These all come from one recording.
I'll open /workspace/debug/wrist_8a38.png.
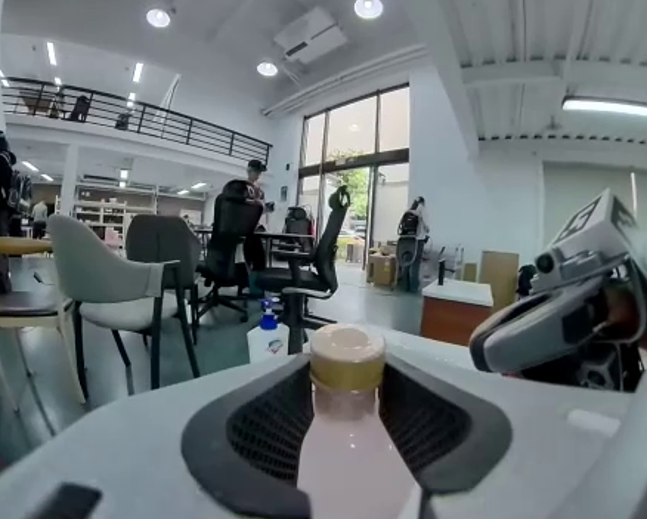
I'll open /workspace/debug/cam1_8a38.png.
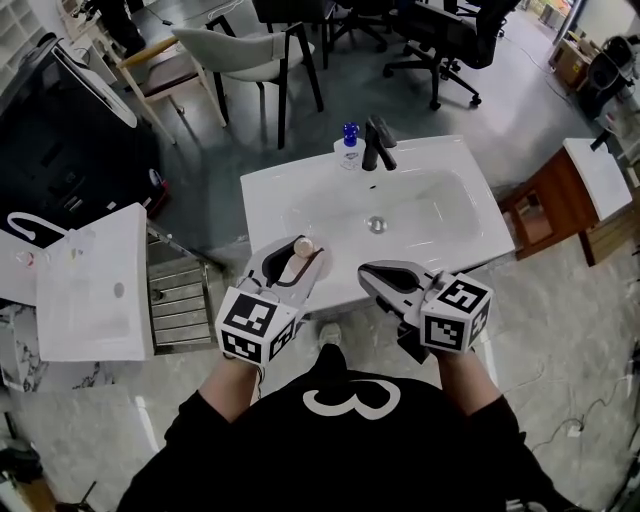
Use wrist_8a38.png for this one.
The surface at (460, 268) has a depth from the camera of 331 centimetres.
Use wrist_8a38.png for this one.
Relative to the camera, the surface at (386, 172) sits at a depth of 474 centimetres.
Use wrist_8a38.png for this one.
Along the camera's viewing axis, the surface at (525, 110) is 188 centimetres out.
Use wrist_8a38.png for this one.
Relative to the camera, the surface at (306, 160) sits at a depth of 630 centimetres.
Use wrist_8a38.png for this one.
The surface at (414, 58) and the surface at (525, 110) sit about 284 centimetres from each other.
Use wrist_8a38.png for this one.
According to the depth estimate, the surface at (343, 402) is 9 centimetres from the camera.
